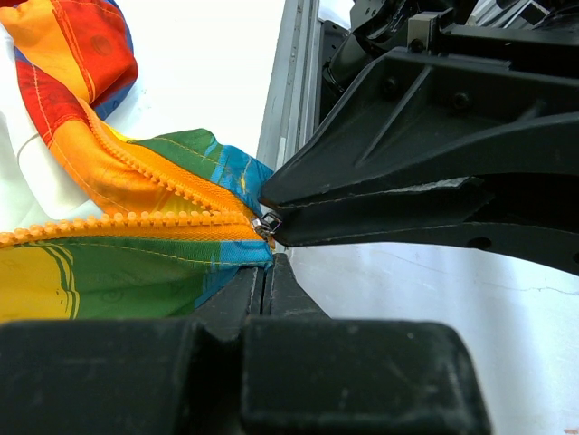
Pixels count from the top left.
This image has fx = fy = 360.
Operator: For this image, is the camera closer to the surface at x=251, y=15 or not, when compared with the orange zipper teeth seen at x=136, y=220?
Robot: nope
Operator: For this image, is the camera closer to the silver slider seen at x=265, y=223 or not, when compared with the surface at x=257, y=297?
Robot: nope
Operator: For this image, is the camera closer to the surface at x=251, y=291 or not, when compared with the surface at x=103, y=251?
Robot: yep
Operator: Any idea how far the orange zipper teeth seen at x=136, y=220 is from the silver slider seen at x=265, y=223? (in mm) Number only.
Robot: 45
